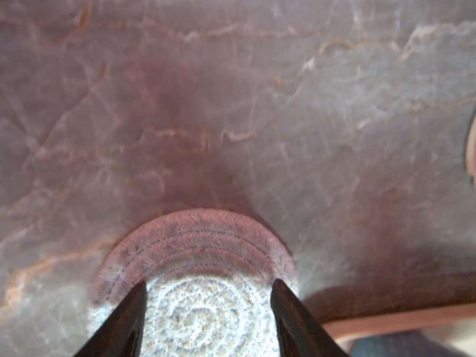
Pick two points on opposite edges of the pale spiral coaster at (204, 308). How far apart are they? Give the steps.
Real size ≈ 10.4 cm
Edge pixels: (94, 282), (298, 282)
Size in pixels = 298 - 94 = 204 px
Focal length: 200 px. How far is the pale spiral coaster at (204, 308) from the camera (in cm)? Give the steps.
Depth = focal length · real size / size in pixels = 200 · 10.4 / 204 = 10.2 cm
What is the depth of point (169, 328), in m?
0.101
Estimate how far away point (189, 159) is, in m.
0.092
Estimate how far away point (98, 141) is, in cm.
8.7
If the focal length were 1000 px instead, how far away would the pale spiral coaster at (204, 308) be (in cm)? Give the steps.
Depth = focal length · real size / size in pixels = 1000 · 10.4 / 204 = 51.0 cm
